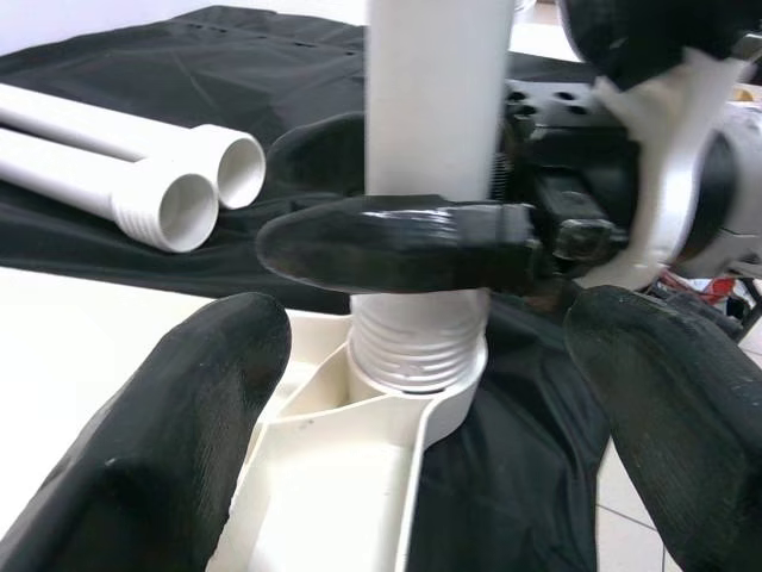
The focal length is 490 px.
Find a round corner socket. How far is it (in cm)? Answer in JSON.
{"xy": [164, 207], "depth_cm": 24.3}
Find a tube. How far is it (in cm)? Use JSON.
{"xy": [226, 155], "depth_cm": 27.6}
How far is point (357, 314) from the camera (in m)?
0.159
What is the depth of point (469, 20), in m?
0.106
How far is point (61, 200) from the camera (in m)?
0.265
